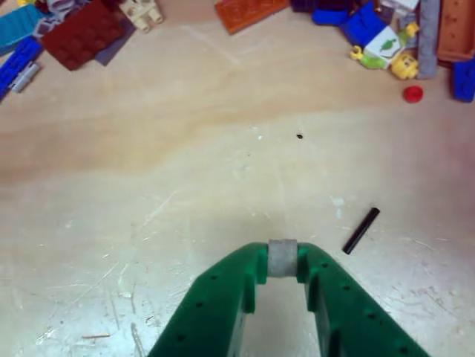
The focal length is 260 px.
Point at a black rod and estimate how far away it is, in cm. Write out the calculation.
Pixel: (361, 230)
Edge pixels: (345, 252), (376, 208)
Span in pixels = √((376 - 345)² + (252 - 208)²) = 54 px
Physical span ≈ 3.7 cm
Distance from the camera = focal length · physical span / span in pixels = 260 · 3.7 / 54 = 17.8 cm
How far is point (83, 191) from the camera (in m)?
0.188
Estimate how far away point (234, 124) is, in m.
0.189
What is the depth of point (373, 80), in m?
0.187
